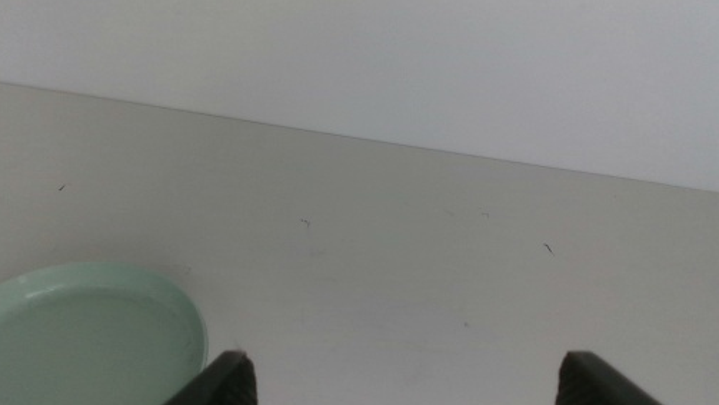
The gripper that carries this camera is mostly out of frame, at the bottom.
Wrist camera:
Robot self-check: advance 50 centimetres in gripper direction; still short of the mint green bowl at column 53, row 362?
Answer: No
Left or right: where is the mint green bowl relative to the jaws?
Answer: Left
